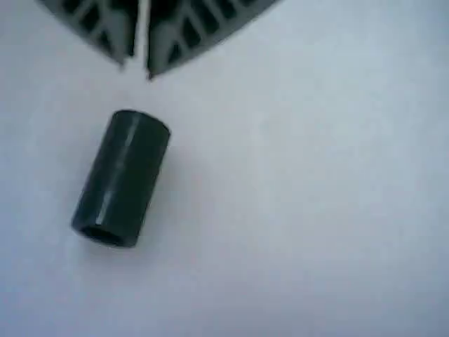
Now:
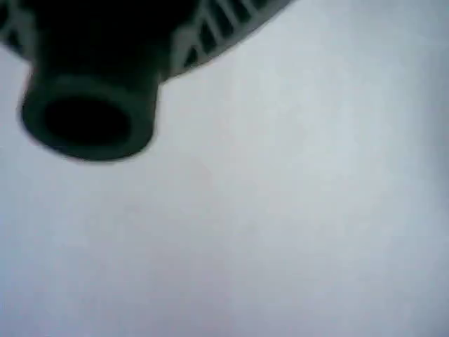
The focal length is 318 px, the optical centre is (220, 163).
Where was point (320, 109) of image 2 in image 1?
[355, 135]
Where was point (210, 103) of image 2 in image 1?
[215, 130]
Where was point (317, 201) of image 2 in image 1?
[349, 237]
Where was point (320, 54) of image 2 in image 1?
[357, 67]
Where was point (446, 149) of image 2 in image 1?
out of view
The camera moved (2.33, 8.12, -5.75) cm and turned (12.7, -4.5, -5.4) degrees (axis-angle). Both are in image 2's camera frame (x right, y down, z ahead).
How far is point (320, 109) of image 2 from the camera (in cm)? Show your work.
In image 1: (355, 135)
Lens distortion: small
Without the rotation = (355, 135) rotated by (-12.7, 4.5, 5.4) degrees = (386, 221)
Parallax in y = 221 - 109 = 112 px
Pixels from centre = 221 - 163 = 58 px
Depth = (focal length * move down - pixels from centre * move ahead) / parallax = (318 * 8.12 - 58 * (-5.75)) / 112 = (2582.16 - (-333.5)) / 112 = 2915.66 / 112 = 26.0 cm
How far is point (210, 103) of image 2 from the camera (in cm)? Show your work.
In image 1: (215, 130)
Lens distortion: small
Without the rotation = (215, 130) rotated by (-12.7, 4.5, 5.4) degrees = (240, 202)
Parallax in y = 202 - 103 = 99 px
Pixels from centre = 202 - 163 = 39 px
Depth = (focal length * move down - pixels from centre * move ahead) / parallax = (318 * 8.12 - 39 * (-5.75)) / 99 = (2582.16 - (-224.25)) / 99 = 2806.41 / 99 = 28.3 cm
